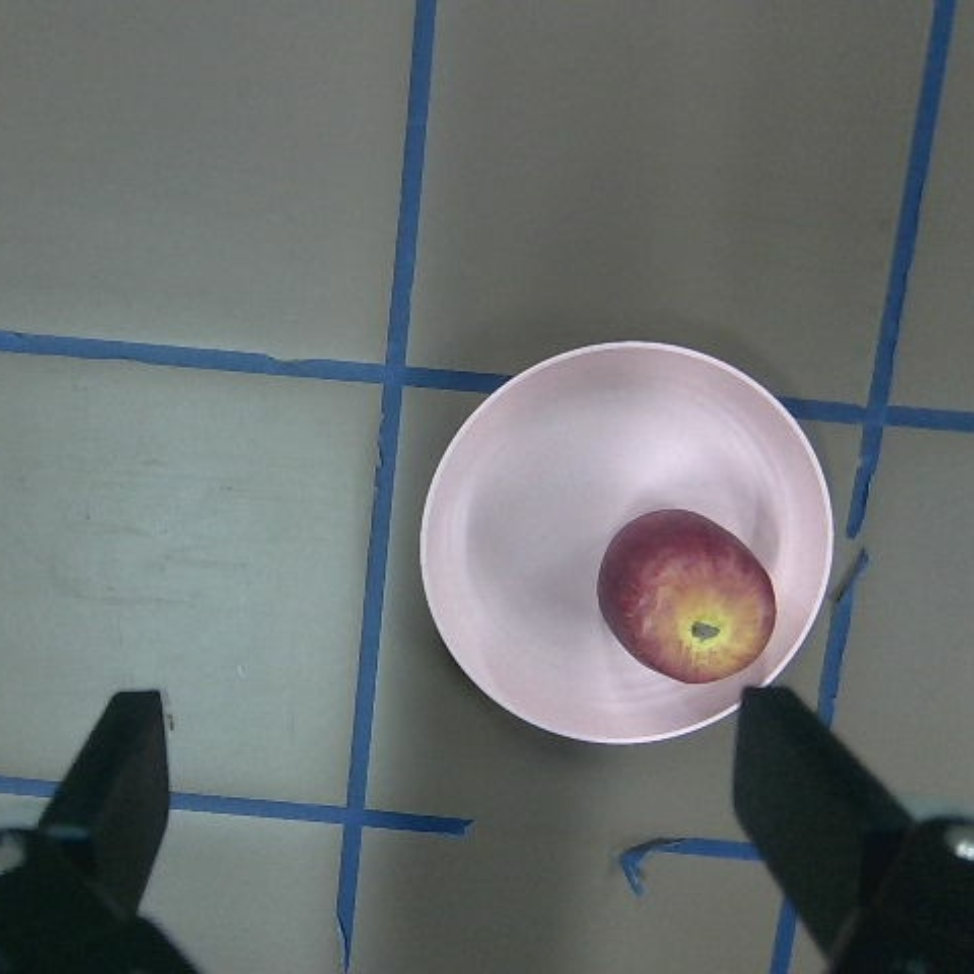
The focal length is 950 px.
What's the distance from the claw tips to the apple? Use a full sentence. The distance separating the apple from the fingertips is 28.0 cm.
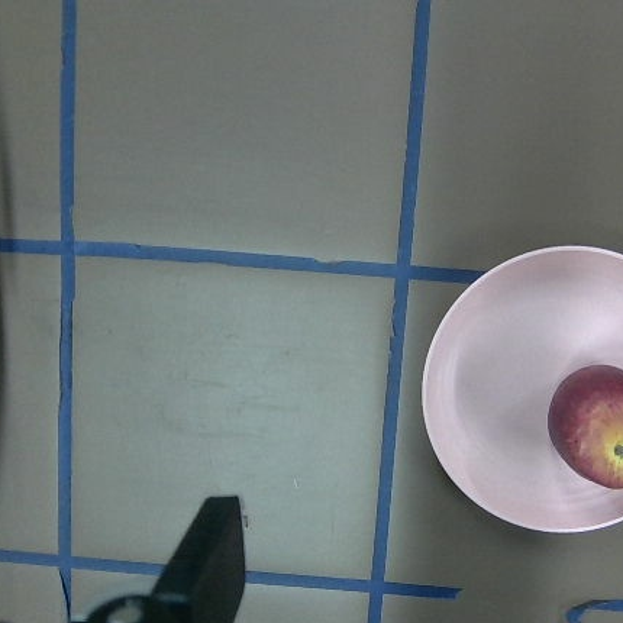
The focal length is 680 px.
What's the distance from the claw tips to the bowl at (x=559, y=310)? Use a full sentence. The distance separating the bowl from the fingertips is 29.4 cm.
